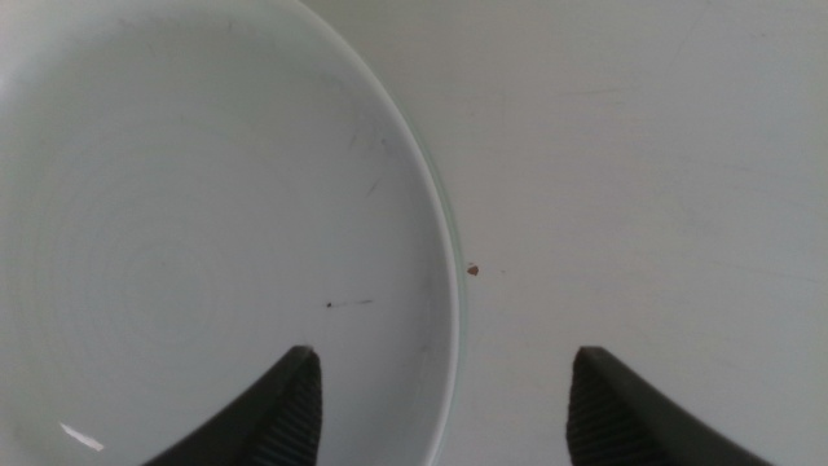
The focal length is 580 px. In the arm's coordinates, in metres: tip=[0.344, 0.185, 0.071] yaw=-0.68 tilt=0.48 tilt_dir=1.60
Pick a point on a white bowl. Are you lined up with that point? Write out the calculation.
White bowl: pixel (225, 233)
Spot straight below the gripper: (494, 343)
Error right in the picture ≈ -0.078 m
Error up in the picture ≈ 0.031 m
Picture right, in the arm's axes = (cos(yaw), sin(yaw)) = (cos(-0.68), sin(-0.68)) = (0.778, -0.629)
Picture up, in the arm's axes = (-sin(yaw), cos(yaw)) = (0.629, 0.778)
Move = error right · picture right + error up · picture up = -0.078 · (0.778, -0.629) + 0.031 · (0.629, 0.778) = (-0.041, 0.073) m
New position = tip + move = (0.344, 0.185) + (-0.041, 0.073) = (0.303, 0.258) m
Distance to move = √((-0.041)² + 0.073²) = 0.084 m
Lined up (within 0.02 m)? 0.084 ≥ 0.02, so no
